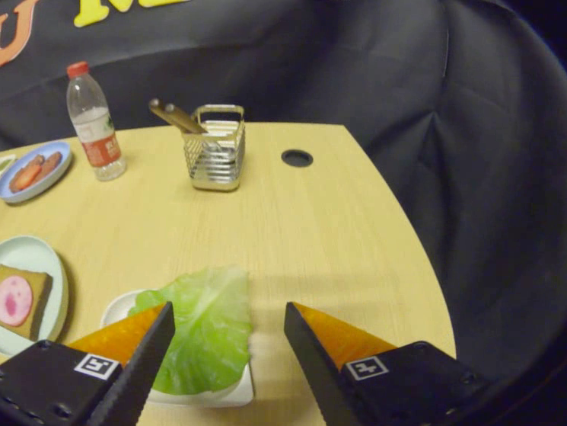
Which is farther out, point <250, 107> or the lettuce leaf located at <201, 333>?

point <250, 107>

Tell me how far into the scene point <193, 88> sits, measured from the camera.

525 mm

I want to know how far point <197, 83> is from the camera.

518 mm

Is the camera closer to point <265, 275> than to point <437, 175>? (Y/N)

Y

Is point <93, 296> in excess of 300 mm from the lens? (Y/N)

N

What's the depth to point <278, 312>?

219 mm

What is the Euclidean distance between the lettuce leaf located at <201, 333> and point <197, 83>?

624 mm

